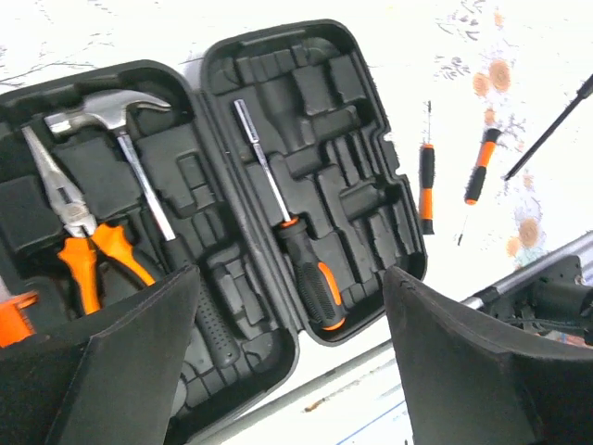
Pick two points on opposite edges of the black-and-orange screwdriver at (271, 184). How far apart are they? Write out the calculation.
Real size ≈ 19.7 cm
Edge pixels: (234, 100), (335, 328)
Apparent size = √((335 - 234)² + (328 - 100)²) = 249 px
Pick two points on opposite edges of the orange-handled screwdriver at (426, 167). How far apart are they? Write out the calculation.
Real size ≈ 14.2 cm
Edge pixels: (426, 234), (428, 101)
Apparent size = √((428 - 426)² + (234 - 101)²) = 133 px
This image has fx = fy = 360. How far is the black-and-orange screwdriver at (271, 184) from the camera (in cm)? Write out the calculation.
Depth = focal length · real size / apparent size = 360 · 19.7 / 249 = 28.5 cm
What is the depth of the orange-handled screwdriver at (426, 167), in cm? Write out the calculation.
Depth = focal length · real size / apparent size = 360 · 14.2 / 133 = 38.4 cm
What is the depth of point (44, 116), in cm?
22.0
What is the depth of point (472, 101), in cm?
41.4
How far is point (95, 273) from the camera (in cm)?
23.4
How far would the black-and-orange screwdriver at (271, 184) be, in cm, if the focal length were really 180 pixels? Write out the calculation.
Depth = focal length · real size / apparent size = 180 · 19.7 / 249 = 14.2 cm
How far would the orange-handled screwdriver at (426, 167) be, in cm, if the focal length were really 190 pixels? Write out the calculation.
Depth = focal length · real size / apparent size = 190 · 14.2 / 133 = 20.3 cm
